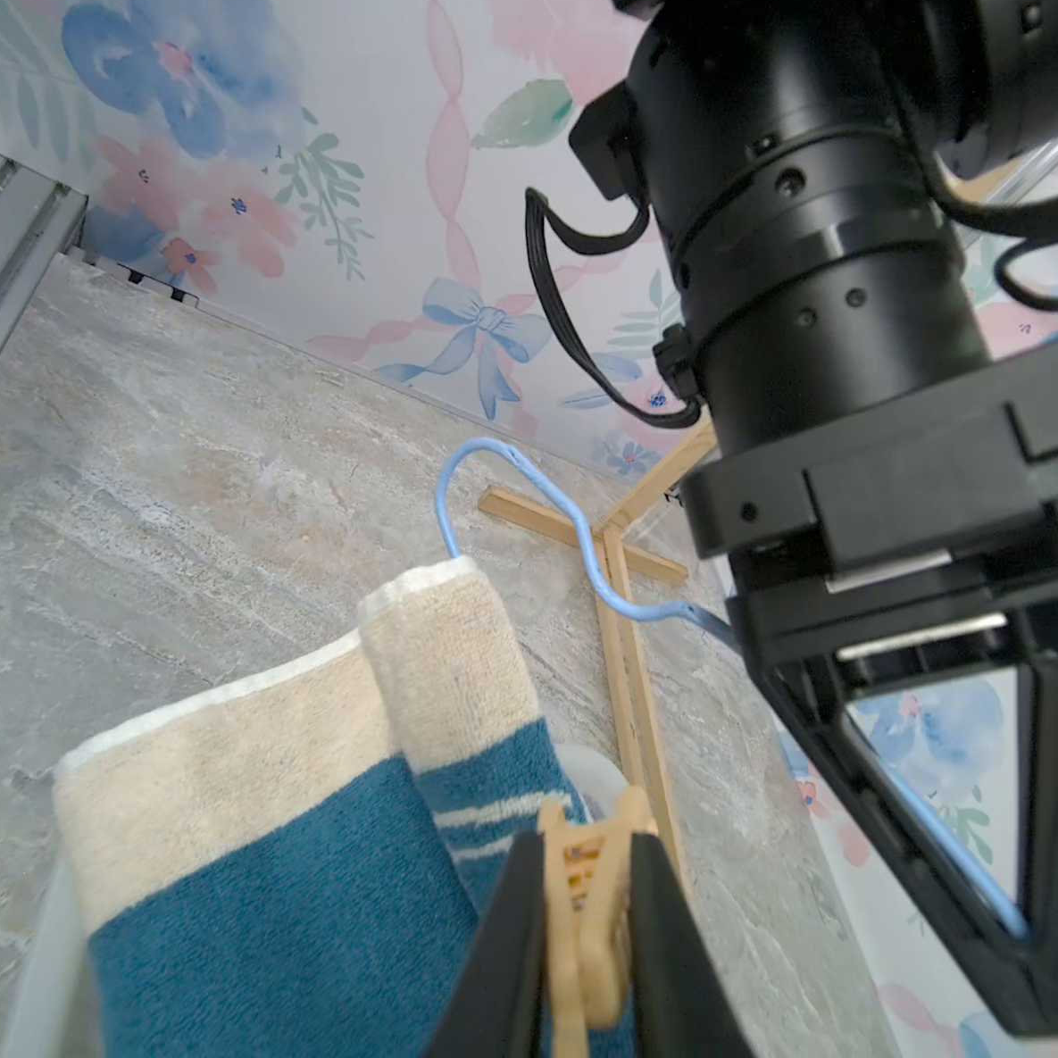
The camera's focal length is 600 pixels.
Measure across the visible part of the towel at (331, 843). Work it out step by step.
Physical span ≈ 13.5 cm
Opposite edges: (90, 940), (555, 755)
Span in pixels = √((555 − 90)² + (940 − 755)²) = 500 px
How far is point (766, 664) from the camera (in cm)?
11.4
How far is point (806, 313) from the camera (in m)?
0.112
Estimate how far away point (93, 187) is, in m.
0.479
